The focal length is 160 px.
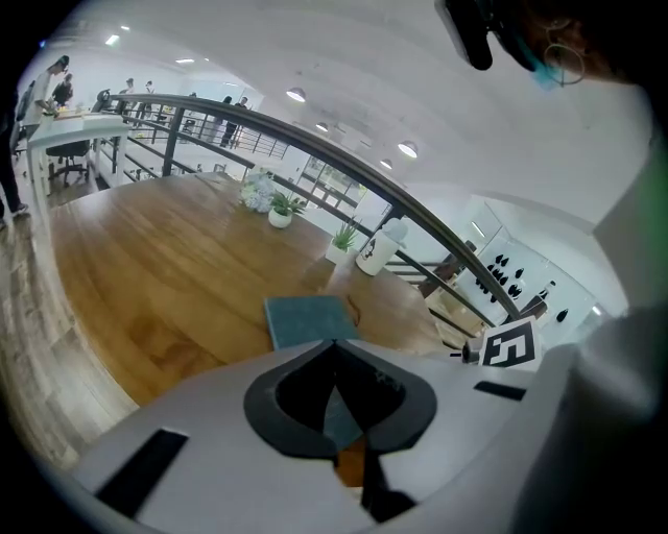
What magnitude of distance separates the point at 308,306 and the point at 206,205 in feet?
1.167

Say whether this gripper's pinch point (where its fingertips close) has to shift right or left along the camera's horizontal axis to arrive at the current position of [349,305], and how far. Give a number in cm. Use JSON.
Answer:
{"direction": "right", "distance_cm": 2.6}

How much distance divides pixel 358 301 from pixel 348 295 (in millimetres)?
29

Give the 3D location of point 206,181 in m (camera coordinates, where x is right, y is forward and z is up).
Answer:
(-0.420, 0.404, 0.274)

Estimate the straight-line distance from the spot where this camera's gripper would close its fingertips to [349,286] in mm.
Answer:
272

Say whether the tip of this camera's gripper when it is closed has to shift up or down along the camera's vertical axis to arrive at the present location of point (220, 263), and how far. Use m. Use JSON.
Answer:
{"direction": "up", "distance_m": 0.055}

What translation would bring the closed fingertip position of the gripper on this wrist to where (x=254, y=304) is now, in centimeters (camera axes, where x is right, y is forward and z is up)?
(-12.4, 10.5, -0.5)

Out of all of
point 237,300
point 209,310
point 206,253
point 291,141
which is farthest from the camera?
point 291,141

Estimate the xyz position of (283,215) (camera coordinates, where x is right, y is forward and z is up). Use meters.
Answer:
(-0.131, 0.395, 0.130)

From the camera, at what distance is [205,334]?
0.477ft

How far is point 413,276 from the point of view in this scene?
2423mm

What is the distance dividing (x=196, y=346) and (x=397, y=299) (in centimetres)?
47.6

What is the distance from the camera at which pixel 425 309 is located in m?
0.516

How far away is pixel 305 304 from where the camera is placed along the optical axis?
0.247 meters

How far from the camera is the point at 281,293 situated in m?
0.258

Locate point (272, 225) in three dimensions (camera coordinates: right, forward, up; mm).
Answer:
(-164, 411, 106)

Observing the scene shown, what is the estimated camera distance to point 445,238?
0.627 meters

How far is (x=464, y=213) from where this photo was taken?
2.655 metres

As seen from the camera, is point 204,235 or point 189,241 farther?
point 204,235

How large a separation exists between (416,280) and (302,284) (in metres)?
2.603

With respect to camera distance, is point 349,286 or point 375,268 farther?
point 375,268

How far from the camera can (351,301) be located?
1.106 ft

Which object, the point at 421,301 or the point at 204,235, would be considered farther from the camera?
the point at 421,301

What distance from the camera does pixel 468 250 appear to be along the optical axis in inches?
25.25

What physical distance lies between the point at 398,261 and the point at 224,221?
7.698 ft

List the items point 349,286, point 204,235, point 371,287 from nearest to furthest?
1. point 204,235
2. point 349,286
3. point 371,287

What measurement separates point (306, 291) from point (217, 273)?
156mm
